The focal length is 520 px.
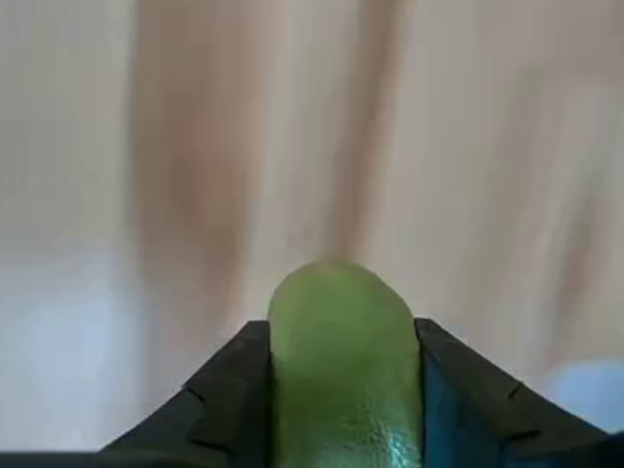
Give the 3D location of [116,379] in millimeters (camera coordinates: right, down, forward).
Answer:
(-65, 49, 169)

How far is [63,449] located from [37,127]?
0.106 m

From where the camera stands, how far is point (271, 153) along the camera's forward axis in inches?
6.63

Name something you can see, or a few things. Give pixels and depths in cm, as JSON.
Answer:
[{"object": "dull green oval fruit", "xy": [344, 391], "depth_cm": 8.4}]

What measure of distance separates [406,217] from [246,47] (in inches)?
3.07

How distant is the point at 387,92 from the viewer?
0.175m

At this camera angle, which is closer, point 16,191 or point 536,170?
point 16,191

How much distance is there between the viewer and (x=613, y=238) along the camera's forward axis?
211 millimetres

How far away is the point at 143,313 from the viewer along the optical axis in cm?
16.7

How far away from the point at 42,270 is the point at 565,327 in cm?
19.7

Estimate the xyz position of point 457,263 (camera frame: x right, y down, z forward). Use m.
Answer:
(0.054, 0.011, 0.195)

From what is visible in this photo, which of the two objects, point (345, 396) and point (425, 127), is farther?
point (425, 127)

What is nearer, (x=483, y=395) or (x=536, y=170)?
(x=483, y=395)

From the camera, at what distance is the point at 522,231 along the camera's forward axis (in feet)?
0.654

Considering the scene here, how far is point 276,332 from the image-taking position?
0.301 ft

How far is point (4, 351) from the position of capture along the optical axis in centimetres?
15.7

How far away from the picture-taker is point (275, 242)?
0.572 ft

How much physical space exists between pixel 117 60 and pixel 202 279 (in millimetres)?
71
